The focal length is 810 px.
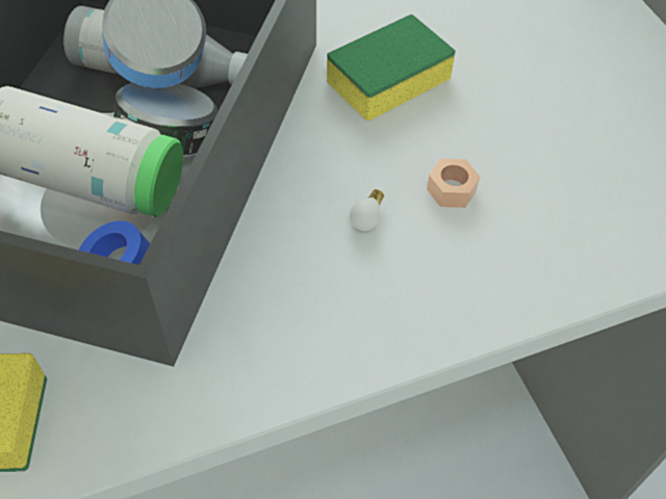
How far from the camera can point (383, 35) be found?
77.6 centimetres

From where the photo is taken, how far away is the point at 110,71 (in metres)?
0.768

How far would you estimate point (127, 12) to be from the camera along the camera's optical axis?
2.204 ft

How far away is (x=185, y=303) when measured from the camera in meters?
0.599

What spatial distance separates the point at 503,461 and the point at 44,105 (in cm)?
104.2

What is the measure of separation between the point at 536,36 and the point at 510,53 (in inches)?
1.59

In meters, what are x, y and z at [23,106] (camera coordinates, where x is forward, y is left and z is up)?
(0.614, 0.234, 0.108)

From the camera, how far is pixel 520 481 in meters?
1.369

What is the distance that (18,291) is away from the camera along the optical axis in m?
0.576

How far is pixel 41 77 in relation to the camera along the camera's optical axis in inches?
30.80

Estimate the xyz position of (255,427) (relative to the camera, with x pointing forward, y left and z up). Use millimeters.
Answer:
(580, 56, -128)

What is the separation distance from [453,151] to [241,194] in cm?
20.1

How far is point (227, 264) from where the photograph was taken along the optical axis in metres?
0.662

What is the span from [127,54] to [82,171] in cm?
11.9

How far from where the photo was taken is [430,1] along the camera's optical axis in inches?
34.07

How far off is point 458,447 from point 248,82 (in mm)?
956

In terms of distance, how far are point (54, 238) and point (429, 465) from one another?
90.3 cm

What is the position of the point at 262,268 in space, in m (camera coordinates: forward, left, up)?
(0.660, 0.057, -0.016)
